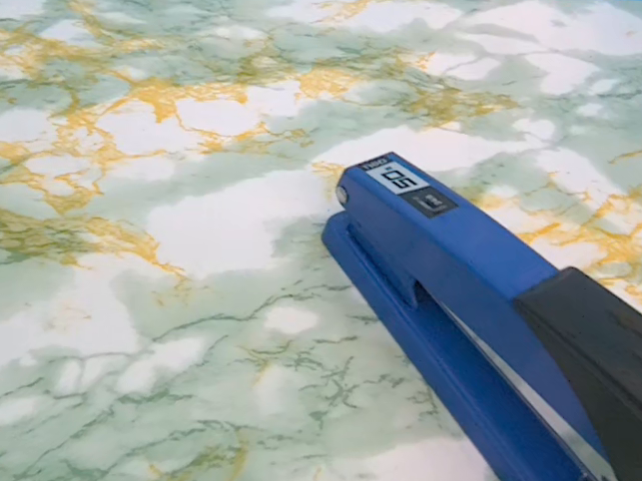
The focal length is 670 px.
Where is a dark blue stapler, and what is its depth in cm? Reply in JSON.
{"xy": [623, 443], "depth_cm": 16.3}
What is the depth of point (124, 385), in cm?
21.0
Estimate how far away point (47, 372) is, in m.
0.211
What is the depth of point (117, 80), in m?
0.316
